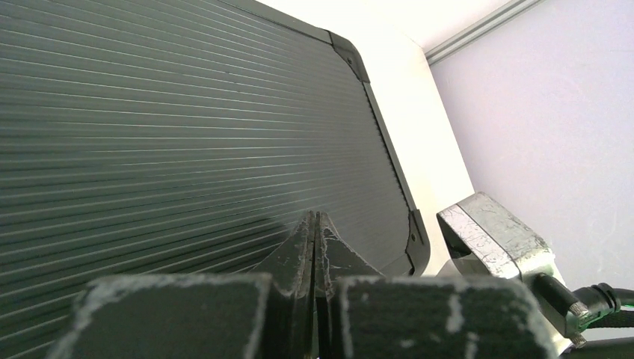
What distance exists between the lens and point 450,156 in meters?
0.698

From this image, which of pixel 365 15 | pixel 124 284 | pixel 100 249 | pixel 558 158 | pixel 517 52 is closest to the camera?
pixel 124 284

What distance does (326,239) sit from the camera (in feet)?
0.345

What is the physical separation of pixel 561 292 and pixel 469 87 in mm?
819

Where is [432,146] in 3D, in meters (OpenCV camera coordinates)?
(0.223, -0.066, 0.629)

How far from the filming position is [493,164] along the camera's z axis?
30.63 inches

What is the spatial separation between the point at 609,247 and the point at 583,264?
0.186ft

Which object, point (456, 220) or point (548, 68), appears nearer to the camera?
point (456, 220)

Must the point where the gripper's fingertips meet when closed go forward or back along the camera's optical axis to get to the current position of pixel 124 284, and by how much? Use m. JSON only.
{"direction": "back", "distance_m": 0.115}

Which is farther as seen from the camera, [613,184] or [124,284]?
[613,184]

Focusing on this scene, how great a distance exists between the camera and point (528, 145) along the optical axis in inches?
28.80

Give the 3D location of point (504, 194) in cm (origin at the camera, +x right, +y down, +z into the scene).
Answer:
(44.3, 3.3, 76.2)

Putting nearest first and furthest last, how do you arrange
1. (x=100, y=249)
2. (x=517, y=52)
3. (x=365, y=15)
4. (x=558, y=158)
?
(x=100, y=249) < (x=365, y=15) < (x=558, y=158) < (x=517, y=52)

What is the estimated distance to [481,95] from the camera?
0.799 metres

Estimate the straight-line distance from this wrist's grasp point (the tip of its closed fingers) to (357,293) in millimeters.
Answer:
117

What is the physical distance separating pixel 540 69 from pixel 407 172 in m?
0.488

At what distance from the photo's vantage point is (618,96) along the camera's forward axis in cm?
63.6

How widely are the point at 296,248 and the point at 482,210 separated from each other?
0.085m

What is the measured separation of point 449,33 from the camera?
0.806 m

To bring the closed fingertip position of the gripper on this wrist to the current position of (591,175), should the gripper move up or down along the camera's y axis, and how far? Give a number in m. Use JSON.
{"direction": "up", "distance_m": 0.029}

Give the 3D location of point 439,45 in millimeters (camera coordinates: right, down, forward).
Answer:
(318, -357, 841)

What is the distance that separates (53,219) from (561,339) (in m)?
0.201

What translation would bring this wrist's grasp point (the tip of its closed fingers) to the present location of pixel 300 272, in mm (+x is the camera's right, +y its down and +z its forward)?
(-3, 5, -70)

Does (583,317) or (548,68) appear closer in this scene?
(583,317)

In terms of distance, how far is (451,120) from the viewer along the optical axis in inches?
33.27

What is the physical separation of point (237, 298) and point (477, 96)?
90.3 centimetres

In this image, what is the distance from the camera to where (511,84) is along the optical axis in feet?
2.486
